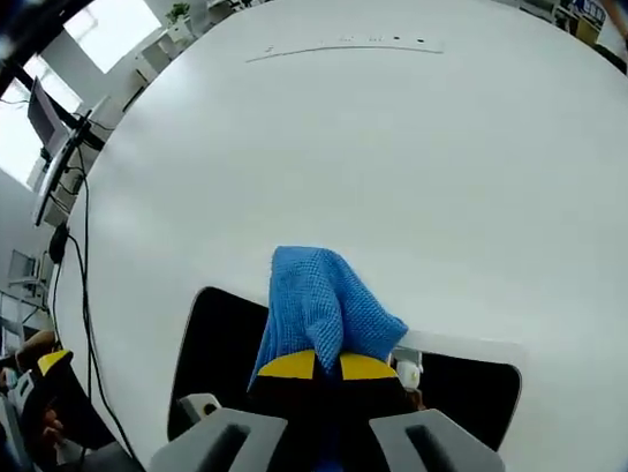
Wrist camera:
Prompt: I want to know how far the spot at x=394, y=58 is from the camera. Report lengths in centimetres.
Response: About 22.1 centimetres.

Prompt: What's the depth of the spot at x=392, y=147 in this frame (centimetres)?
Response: Its depth is about 17.1 centimetres.

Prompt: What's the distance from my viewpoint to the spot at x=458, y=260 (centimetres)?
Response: Estimated at 12.9 centimetres.

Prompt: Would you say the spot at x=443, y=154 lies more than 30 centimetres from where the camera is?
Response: Nope

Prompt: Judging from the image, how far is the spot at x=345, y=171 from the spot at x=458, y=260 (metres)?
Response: Just about 0.100 metres.

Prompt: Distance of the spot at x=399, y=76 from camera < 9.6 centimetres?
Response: Nope

